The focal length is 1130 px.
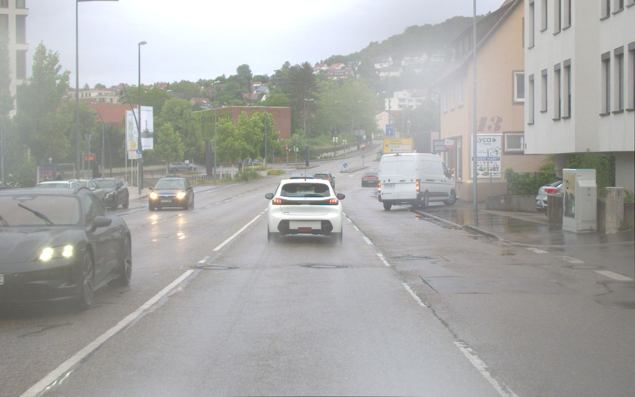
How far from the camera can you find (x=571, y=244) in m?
24.5

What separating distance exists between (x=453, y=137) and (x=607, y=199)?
3745cm

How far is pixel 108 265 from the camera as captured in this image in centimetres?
1338

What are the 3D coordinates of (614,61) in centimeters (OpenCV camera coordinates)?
(888, -392, 3363)

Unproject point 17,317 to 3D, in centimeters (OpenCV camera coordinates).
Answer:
(-330, 135, 1253)

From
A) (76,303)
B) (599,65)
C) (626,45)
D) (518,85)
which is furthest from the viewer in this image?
(518,85)

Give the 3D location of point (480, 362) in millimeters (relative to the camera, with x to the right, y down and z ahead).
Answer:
(1371, 1386, 9391)

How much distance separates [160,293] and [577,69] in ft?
78.8

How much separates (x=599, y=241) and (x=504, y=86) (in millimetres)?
30406

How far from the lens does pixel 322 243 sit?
2473 centimetres

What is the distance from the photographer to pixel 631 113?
31442 mm

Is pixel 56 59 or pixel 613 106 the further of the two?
pixel 56 59

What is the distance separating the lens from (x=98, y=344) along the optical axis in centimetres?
1019

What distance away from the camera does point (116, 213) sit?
13.0 meters

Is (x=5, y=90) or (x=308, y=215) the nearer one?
(x=308, y=215)

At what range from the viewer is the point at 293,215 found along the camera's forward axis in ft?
80.6

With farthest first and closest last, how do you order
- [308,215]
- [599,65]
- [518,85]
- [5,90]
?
[518,85] → [5,90] → [599,65] → [308,215]

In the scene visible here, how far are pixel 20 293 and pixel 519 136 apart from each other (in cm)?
4707

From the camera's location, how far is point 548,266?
18739 millimetres

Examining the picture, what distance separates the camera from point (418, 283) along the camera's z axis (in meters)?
16.2

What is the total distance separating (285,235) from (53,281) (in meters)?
12.0

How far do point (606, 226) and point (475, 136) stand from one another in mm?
30950

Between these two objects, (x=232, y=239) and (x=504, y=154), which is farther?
(x=504, y=154)
